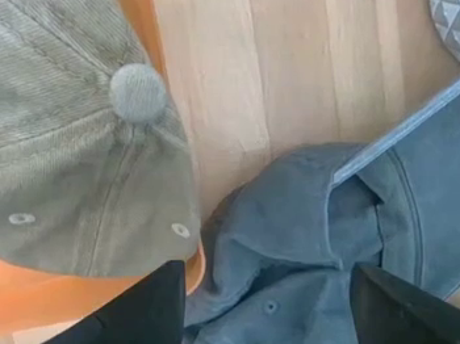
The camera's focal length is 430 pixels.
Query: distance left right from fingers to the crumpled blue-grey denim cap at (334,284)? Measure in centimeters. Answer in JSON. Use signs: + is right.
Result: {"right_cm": 4.7}
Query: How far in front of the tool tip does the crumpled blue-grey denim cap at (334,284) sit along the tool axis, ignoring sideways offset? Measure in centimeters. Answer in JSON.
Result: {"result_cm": 10.5}
